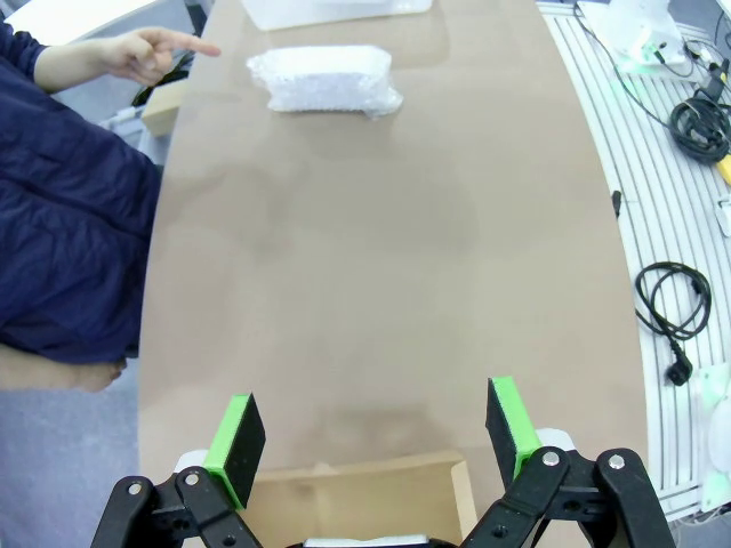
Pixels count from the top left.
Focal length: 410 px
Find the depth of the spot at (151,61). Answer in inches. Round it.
16

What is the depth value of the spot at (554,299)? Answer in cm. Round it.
43

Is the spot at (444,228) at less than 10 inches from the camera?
nope

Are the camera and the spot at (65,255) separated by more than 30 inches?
nope

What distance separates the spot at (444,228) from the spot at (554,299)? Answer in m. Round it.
0.15

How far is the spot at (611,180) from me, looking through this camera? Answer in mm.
596

